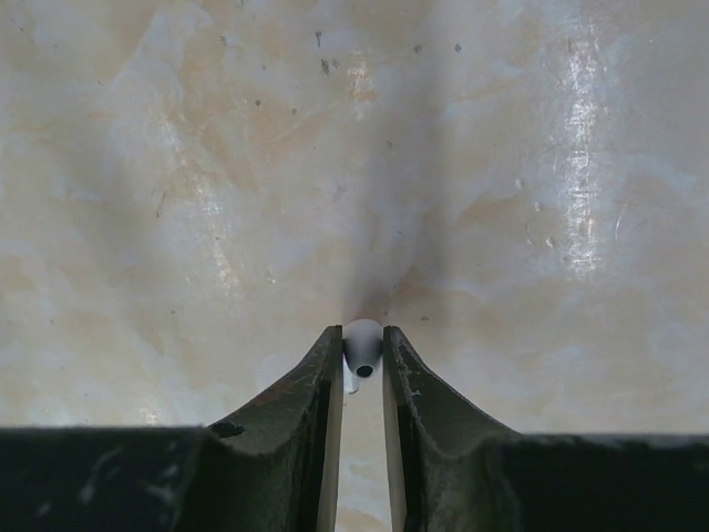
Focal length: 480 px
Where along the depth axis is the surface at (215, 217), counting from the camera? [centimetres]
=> 15.5 cm
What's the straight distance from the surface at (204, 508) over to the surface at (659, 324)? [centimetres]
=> 14.9 cm
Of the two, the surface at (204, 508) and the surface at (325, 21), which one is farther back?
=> the surface at (325, 21)
